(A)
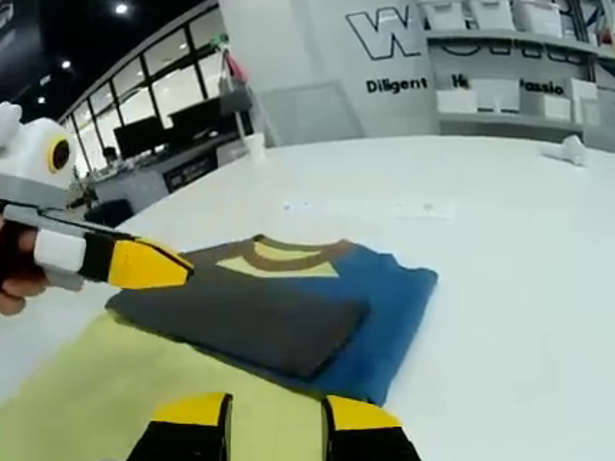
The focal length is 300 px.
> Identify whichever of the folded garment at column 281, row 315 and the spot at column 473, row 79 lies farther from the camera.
The spot at column 473, row 79
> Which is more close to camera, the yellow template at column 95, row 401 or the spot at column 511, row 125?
The yellow template at column 95, row 401
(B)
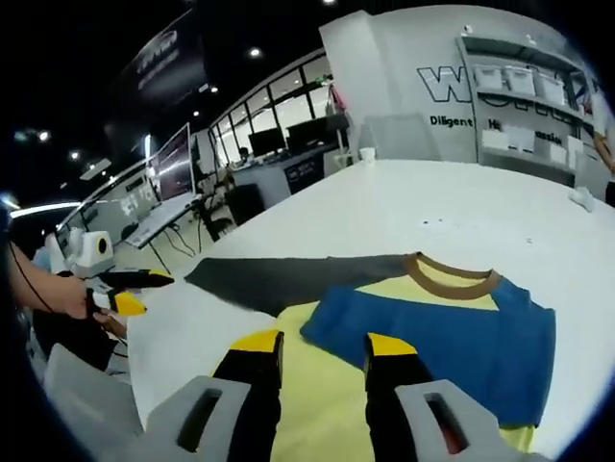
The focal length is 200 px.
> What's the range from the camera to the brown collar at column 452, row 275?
0.2m
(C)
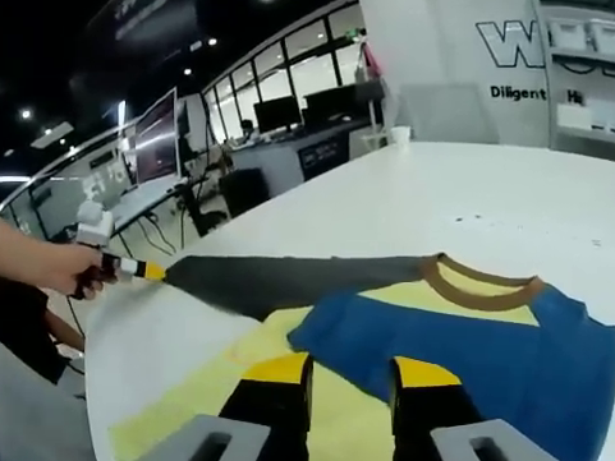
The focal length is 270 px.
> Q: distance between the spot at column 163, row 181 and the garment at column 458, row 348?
0.7m
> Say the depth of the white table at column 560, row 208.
0.3m
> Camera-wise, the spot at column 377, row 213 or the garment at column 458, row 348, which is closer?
The garment at column 458, row 348
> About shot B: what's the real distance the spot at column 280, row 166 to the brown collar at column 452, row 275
2.1m
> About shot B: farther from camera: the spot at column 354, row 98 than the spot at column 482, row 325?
Yes
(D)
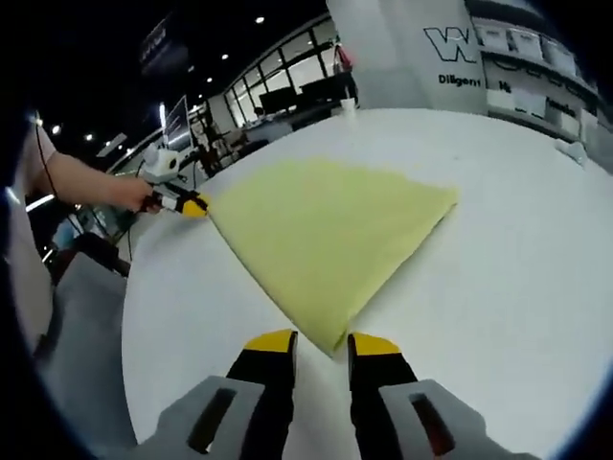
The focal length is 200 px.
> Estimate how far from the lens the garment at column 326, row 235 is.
0.2m
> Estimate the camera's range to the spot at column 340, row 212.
0.2m
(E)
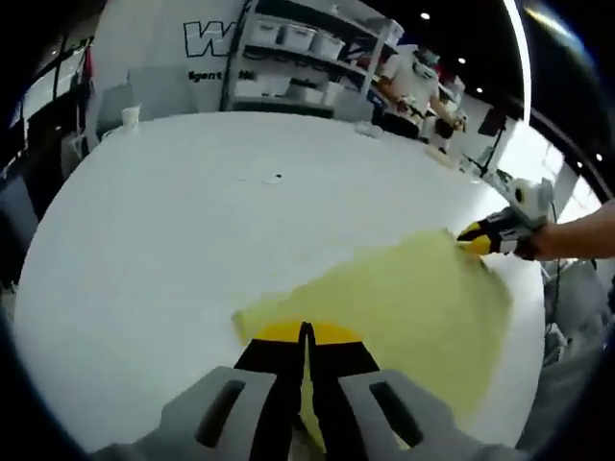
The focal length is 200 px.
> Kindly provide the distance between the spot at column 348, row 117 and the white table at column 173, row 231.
2.1m
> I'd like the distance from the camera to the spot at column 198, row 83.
1.5m
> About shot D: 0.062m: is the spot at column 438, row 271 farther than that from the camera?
Yes
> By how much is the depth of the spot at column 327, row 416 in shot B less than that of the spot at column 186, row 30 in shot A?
3.0m
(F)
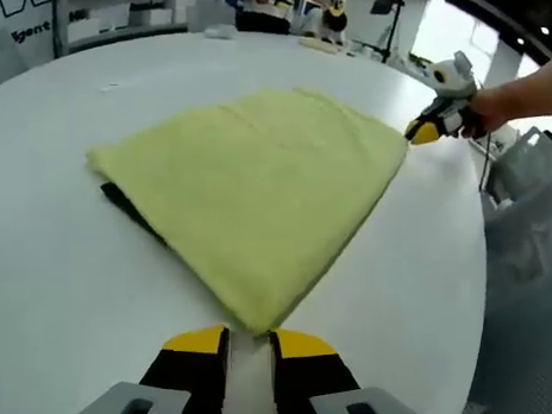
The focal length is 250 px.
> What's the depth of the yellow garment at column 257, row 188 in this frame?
0.2m
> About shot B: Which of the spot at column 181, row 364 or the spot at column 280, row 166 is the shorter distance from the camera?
The spot at column 181, row 364
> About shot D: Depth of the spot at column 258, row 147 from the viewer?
2.4m
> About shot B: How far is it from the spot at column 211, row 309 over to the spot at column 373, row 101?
2.6m
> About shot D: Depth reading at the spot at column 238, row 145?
4.2m
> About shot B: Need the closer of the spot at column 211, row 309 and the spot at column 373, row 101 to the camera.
The spot at column 211, row 309
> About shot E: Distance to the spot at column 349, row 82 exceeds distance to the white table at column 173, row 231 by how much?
2.2m
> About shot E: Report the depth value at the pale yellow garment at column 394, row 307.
0.2m
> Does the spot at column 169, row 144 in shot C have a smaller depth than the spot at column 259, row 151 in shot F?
No
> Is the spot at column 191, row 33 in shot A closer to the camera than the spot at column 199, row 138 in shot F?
No
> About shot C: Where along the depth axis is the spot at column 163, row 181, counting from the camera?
0.6m
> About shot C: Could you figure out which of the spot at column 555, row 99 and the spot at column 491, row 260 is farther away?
The spot at column 555, row 99
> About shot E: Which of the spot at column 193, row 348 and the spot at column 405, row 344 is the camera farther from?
The spot at column 405, row 344
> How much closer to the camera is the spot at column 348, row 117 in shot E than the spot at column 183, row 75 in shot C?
2.8m
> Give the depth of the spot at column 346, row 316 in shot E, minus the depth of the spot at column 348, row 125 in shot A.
-1.2m
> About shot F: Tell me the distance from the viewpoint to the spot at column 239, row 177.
0.2m
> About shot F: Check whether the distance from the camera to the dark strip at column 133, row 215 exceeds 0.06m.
Yes
